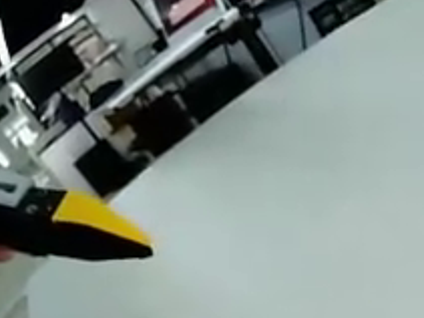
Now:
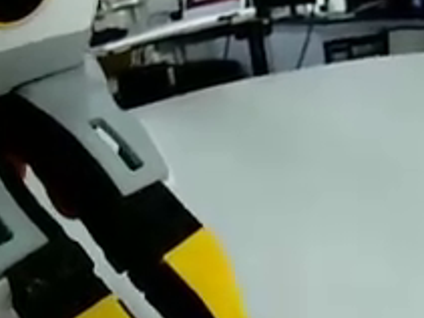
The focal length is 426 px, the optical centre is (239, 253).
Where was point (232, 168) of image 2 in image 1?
[297, 187]
